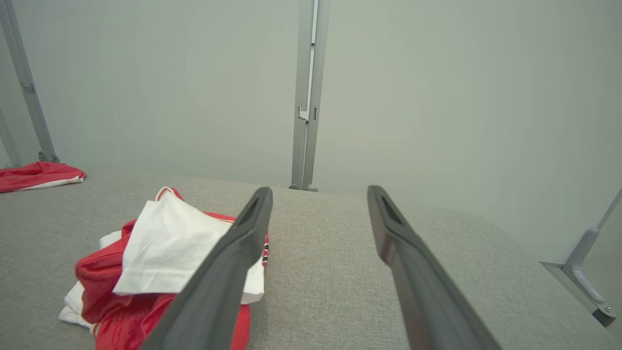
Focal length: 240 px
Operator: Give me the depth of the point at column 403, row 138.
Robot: Looks like 27.1 inches.
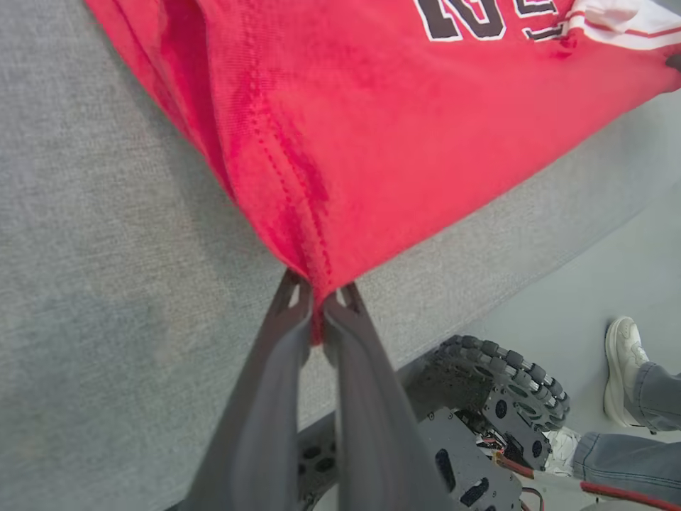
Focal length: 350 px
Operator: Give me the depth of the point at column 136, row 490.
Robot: Looks like 4.7 inches.
